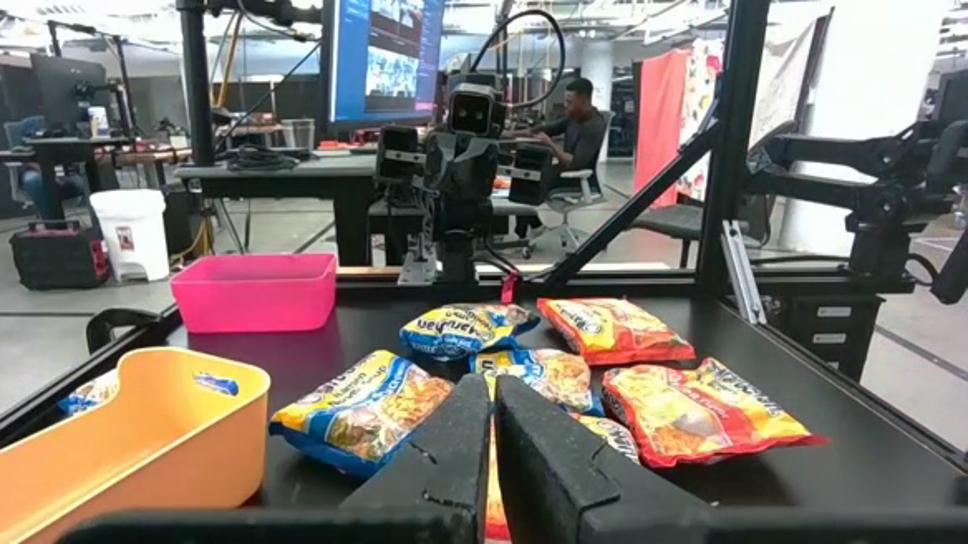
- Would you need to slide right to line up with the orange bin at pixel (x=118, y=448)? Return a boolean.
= False
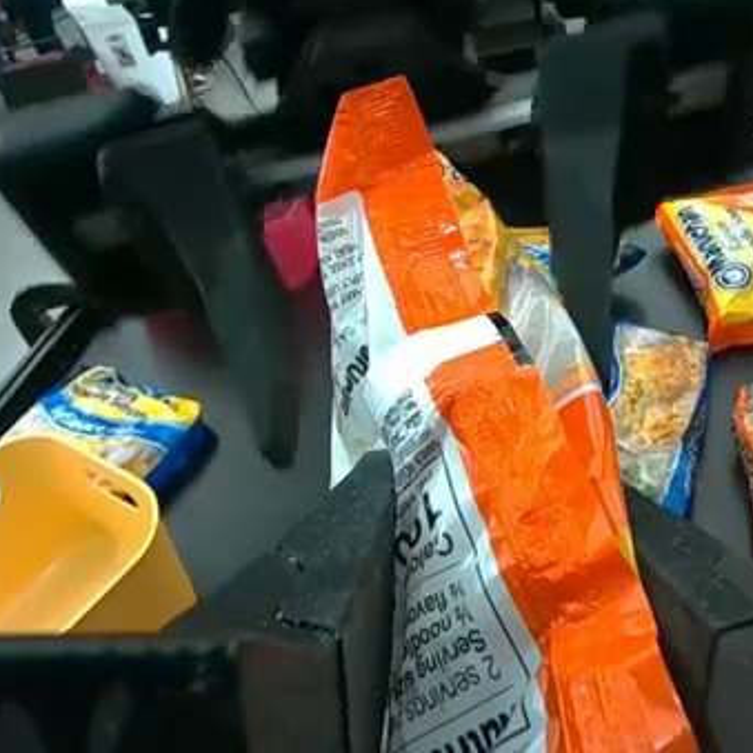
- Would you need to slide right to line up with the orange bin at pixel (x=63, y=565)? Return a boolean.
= False
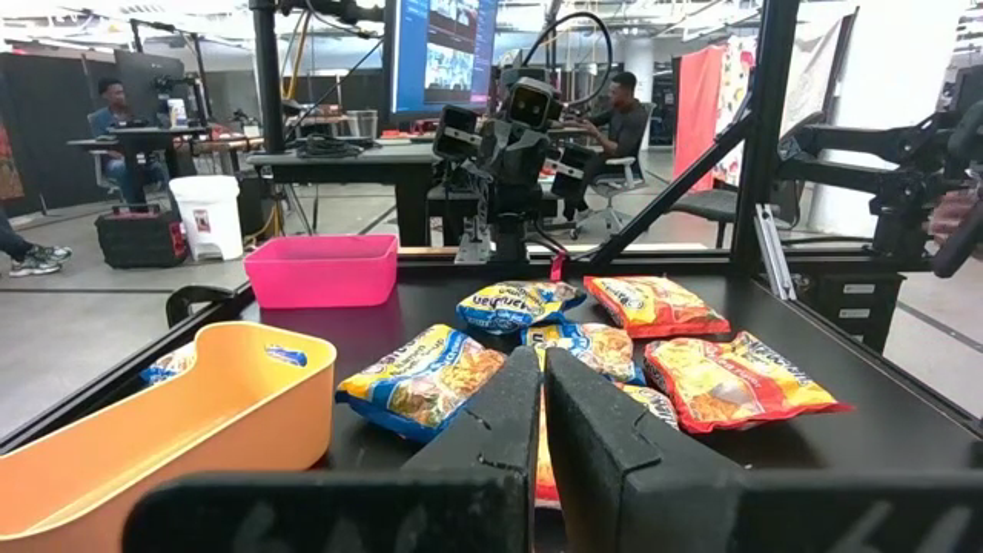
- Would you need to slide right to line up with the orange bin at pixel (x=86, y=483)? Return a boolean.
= False
